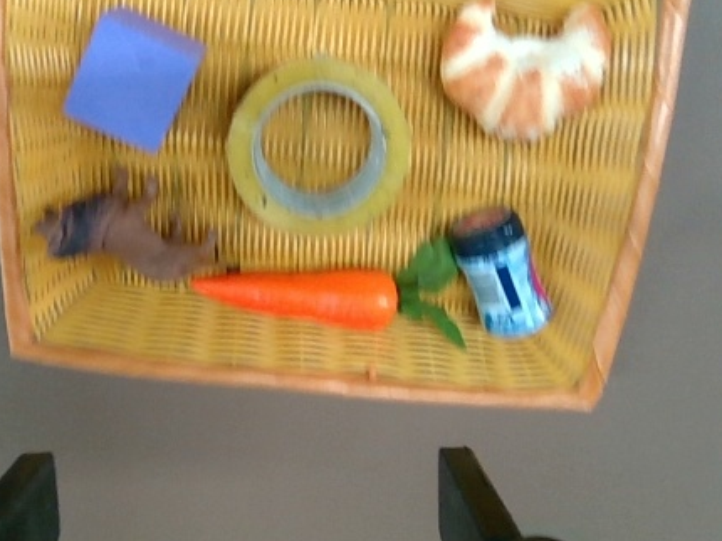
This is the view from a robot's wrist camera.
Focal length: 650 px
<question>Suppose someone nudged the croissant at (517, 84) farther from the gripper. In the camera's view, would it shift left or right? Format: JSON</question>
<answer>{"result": "right"}</answer>
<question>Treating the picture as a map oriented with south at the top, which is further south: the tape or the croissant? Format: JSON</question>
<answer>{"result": "the croissant"}</answer>
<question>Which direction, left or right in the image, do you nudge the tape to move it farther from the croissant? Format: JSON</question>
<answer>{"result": "left"}</answer>
